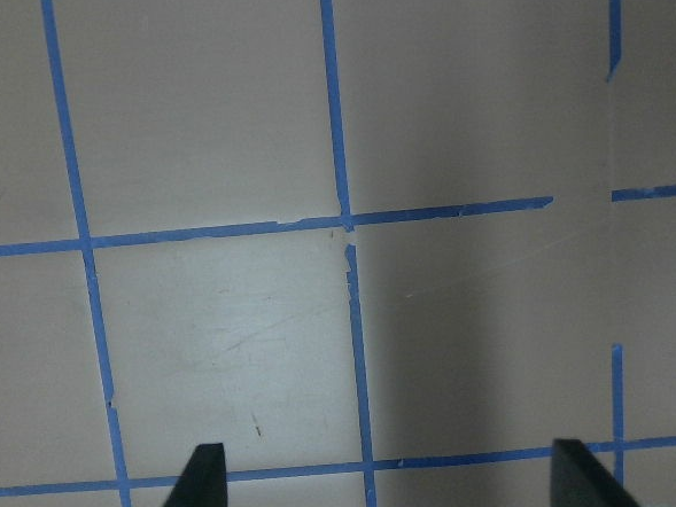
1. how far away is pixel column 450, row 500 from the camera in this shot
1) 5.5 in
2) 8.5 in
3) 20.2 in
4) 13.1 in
3
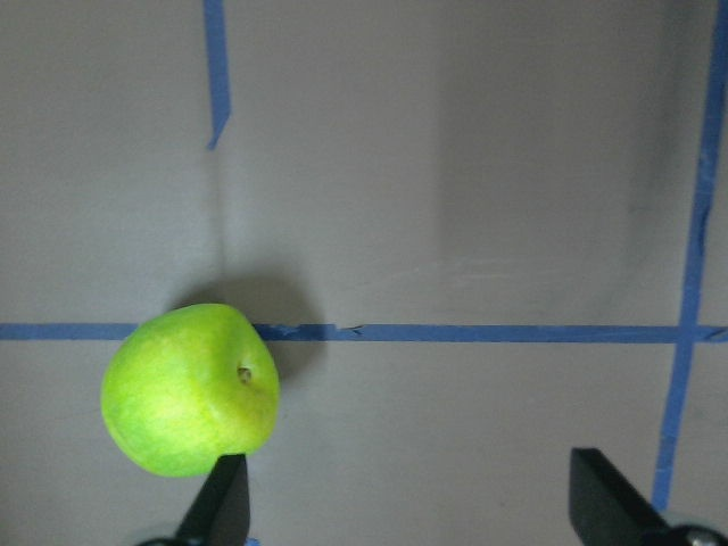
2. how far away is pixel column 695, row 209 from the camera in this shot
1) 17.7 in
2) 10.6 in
2
